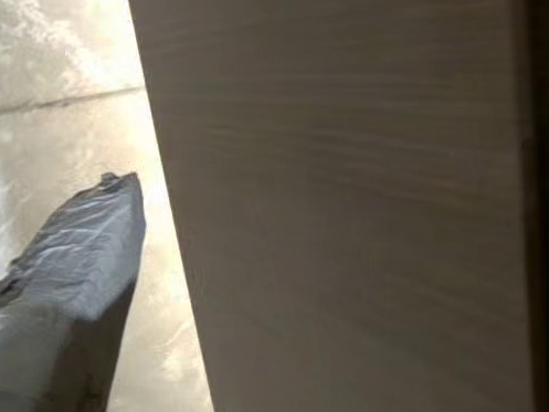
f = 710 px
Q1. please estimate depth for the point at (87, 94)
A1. I'd say 54.6 centimetres.

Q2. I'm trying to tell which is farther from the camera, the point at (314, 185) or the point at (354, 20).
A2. The point at (314, 185) lies farther out.

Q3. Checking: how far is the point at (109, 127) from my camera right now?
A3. Roughly 55.6 centimetres from the viewpoint.

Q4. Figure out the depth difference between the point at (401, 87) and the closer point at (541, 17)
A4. Roughly 4.3 centimetres farther from the camera.

